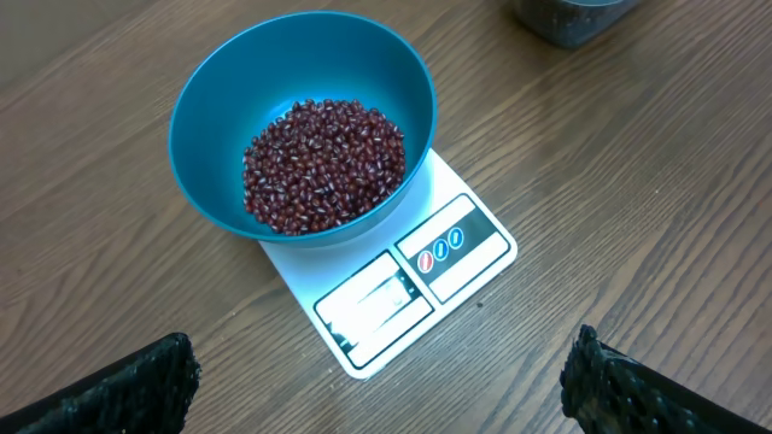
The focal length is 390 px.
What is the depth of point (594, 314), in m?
0.280
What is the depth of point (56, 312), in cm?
31.3
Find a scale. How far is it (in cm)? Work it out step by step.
Position in the image: (376, 285)
Opposite edges: (308, 315), (478, 198)
Size in pixels = √((478 − 308)² + (315 − 198)²) = 206 px
Real size ≈ 15.2 cm
Depth = focal length × real size / size in pixels = 390 × 15.2 / 206 = 28.8 cm
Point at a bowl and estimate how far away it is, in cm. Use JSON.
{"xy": [320, 54], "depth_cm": 29.6}
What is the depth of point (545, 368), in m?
0.269
